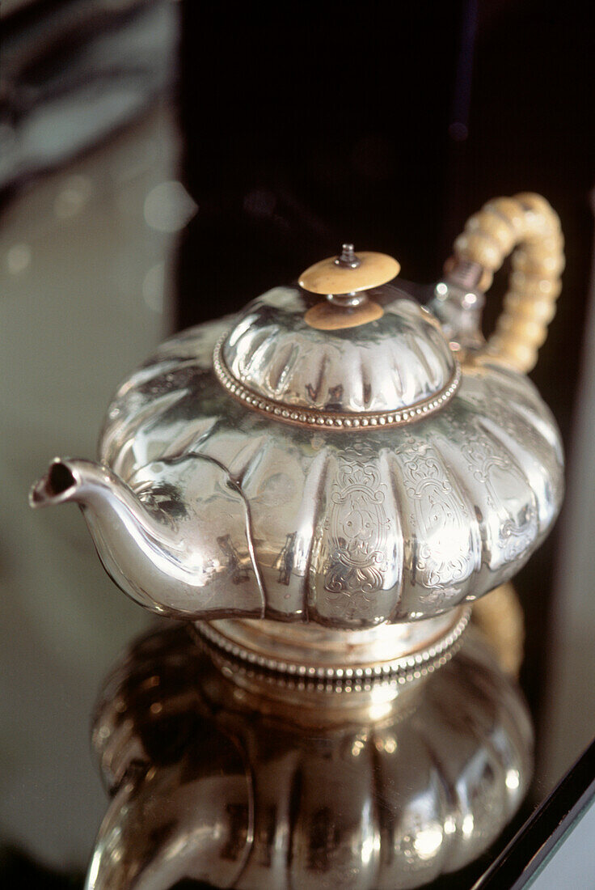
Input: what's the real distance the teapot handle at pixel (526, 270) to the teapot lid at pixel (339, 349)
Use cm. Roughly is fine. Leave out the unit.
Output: 19
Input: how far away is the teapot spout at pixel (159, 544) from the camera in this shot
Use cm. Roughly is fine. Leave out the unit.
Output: 53
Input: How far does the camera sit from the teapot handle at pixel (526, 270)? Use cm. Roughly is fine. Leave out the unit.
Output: 72
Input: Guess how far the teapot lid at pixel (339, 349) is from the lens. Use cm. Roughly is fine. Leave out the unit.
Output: 56
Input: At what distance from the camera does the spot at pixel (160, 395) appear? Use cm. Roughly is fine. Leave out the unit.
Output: 60
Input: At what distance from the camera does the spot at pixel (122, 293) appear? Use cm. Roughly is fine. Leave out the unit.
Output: 88
